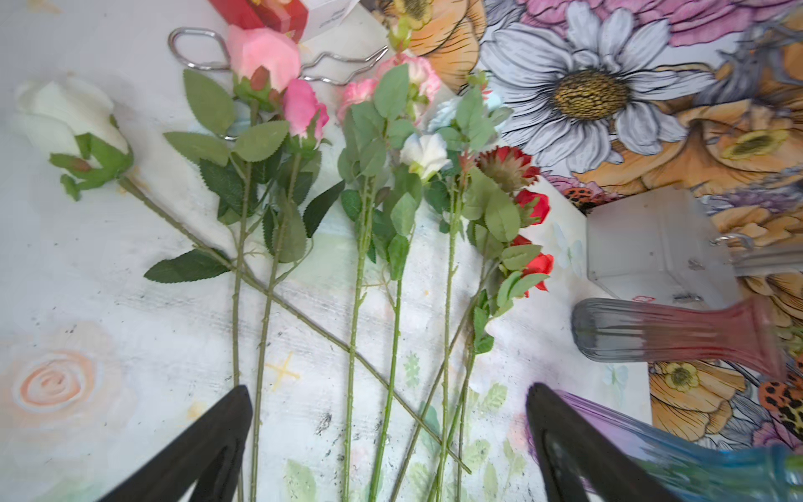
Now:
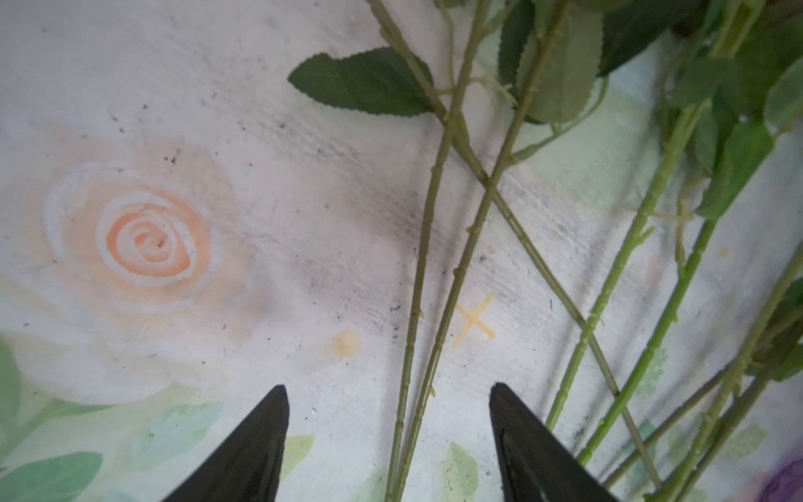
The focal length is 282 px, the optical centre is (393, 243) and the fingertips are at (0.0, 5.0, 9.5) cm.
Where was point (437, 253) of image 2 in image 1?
[250, 338]
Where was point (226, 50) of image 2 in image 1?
[106, 269]
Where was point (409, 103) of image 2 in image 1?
[215, 270]
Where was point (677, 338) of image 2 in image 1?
[420, 345]
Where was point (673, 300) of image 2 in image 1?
[396, 325]
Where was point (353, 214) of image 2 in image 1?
[192, 331]
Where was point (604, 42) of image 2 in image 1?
[305, 226]
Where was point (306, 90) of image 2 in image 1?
[154, 279]
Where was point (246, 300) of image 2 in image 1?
[122, 401]
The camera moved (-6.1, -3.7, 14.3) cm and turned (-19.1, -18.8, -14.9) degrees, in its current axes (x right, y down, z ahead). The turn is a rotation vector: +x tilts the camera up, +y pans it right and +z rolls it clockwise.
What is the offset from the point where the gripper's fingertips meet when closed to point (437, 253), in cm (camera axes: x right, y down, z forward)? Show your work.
Same point in image 1: (250, 338)
Lens distortion: small
With the camera's turn undone = (250, 338) rotated by (19.1, 18.8, 14.9) degrees = (350, 213)
Parallax in x = 350 - 437 = -87 px
Pixels from centre = 350 - 393 = -43 px
Depth = (focal length * move right - pixels from centre * move ahead) / parallax = (282 * (-6.1) - (-43) * 14.3) / (-87) = (-1720.2 - (-614.9)) / (-87) = -1105.3 / (-87) = 12.7 cm
Right of the camera = (x - centre x) * depth / focal length = (437 - 393) * 12.7 / 282 = 2.0 cm
Down from the camera = (y - centre y) * depth / focal length = (253 - 243) * 12.7 / 282 = 0.5 cm
Offset = (right, down, depth) - fingertips = (2.0, 0.5, 12.7) - (0.0, 5.0, 9.5) = (2.0, -4.5, 3.2) cm
Would closing now pinch that exact spot? no
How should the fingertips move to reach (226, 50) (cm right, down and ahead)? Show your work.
Same point in image 1: (106, 269)
Lens distortion: small, but non-square pixels can throw off triangulation
Depth by eye: about 9.8 cm
Right of the camera: about -5.8 cm
Down from the camera: about -6.3 cm
Offset = (right, down, depth) - fingertips = (-5.8, -6.3, 9.8) - (0.0, 5.0, 9.5) = (-5.8, -11.3, 0.3) cm
Would closing now pinch that exact spot? no
